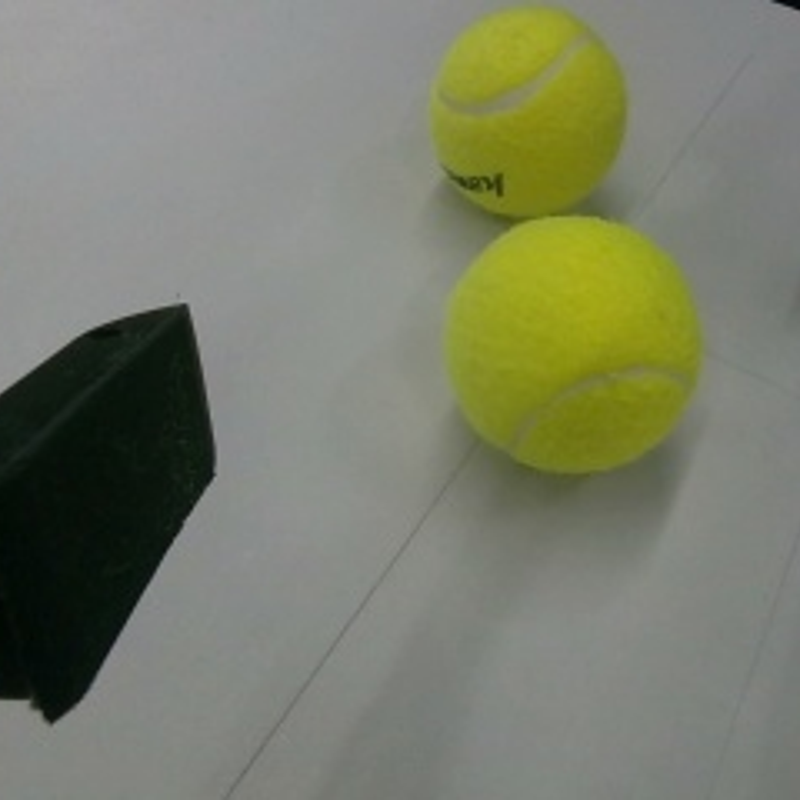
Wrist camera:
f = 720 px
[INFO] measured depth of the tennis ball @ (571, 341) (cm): 16
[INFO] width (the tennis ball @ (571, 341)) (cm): 6
